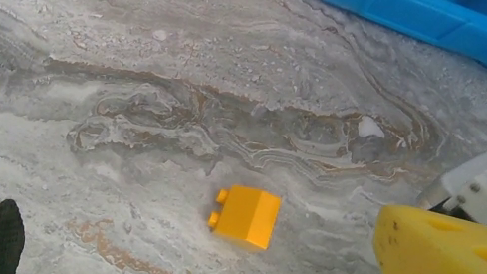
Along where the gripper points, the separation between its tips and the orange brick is eleven centimetres.
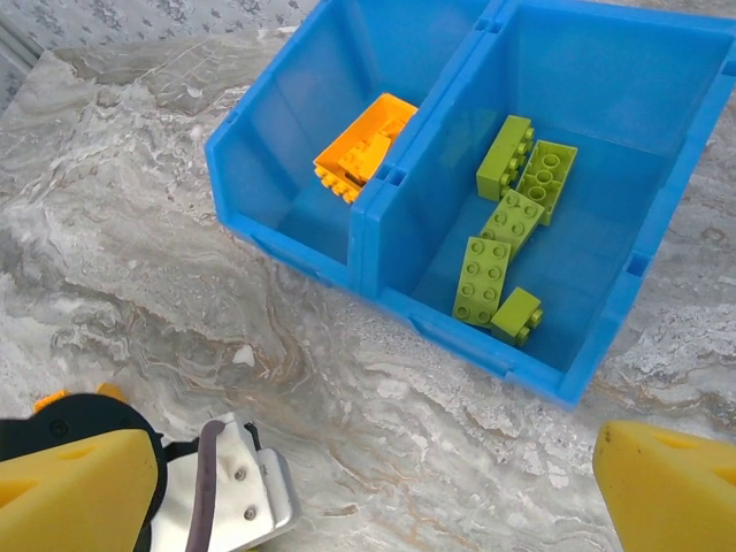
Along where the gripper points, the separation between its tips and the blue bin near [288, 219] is thirty-four centimetres.
